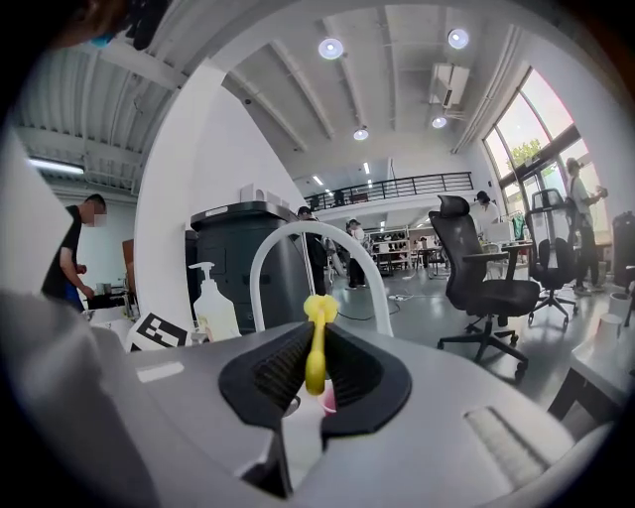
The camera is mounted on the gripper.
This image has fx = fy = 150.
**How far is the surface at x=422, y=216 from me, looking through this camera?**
Around 200.6 in

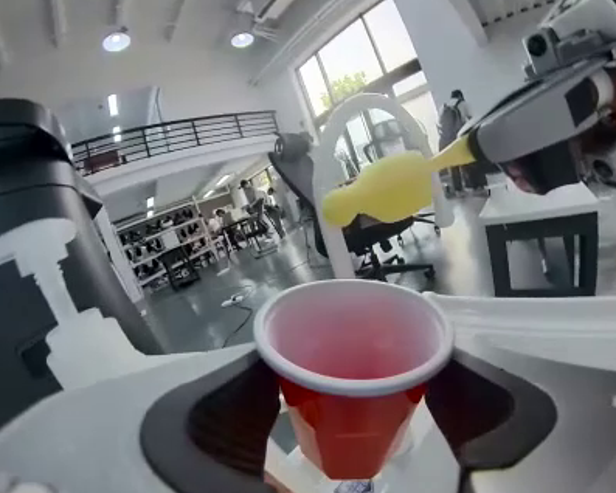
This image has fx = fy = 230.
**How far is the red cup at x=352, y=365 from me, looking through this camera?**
Around 4.4 in

